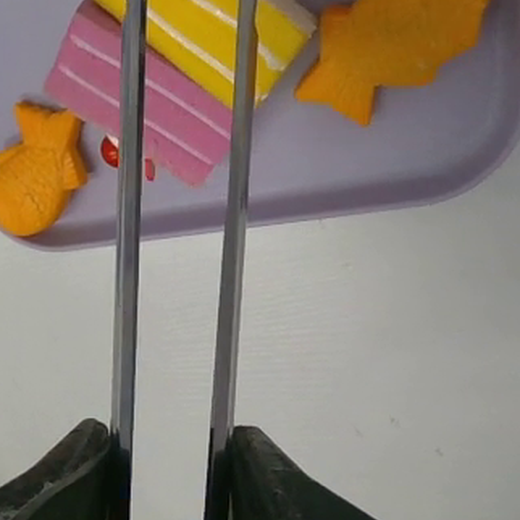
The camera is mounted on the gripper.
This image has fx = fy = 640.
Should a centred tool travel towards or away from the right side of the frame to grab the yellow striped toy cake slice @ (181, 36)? away from
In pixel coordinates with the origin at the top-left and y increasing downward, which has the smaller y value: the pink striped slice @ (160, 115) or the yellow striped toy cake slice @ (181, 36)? the yellow striped toy cake slice
